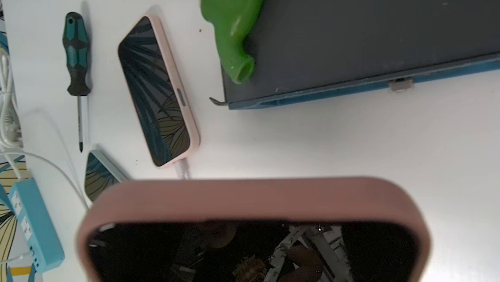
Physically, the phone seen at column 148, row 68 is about 0.149 m in length.
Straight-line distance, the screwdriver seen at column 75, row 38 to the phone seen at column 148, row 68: 0.138 m.
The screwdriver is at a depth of 0.388 m.
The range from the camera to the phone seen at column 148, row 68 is 0.333 m.
